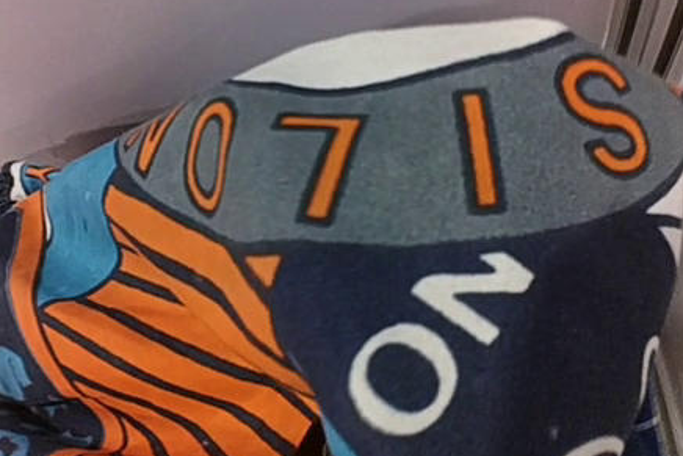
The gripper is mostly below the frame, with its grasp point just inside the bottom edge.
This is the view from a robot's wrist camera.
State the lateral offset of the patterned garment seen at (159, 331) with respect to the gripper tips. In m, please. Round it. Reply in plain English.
0.06m left or so.
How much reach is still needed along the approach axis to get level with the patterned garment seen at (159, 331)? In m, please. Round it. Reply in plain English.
Something like 0.03m.
